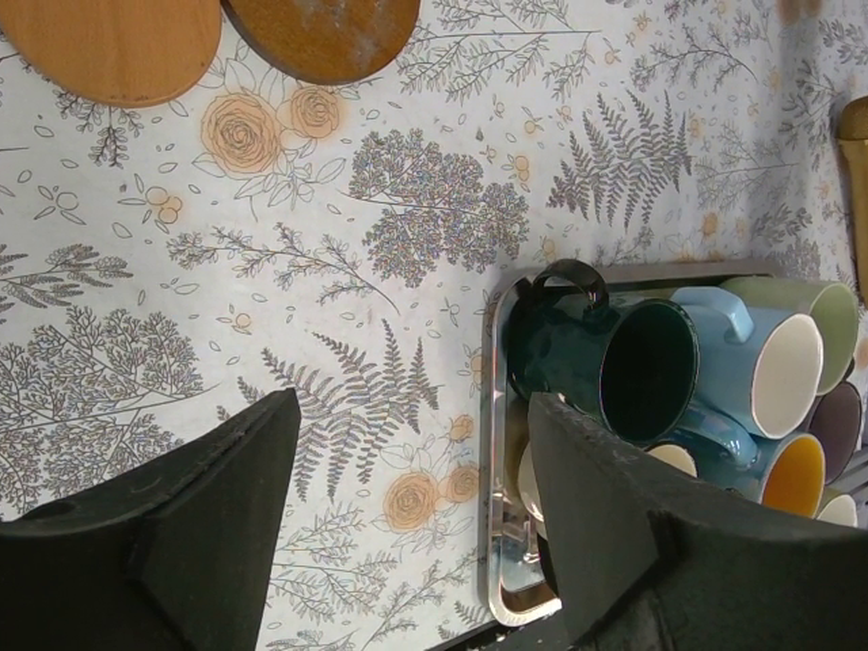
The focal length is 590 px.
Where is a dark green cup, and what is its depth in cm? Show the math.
Pixel: (638, 387)
Edge pixels: (512, 312), (693, 389)
Size in the image = sqrt((693 - 512)^2 + (389 - 312)^2) = 197 px
Real size ≈ 12.2 cm
Distance = focal length * real size / size in the image = 590 * 12.2 / 197 = 36.5 cm
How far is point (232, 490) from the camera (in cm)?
9.8
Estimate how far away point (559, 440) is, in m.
0.12
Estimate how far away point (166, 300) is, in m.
0.28
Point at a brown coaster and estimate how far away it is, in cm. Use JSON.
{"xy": [330, 41], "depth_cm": 29.1}
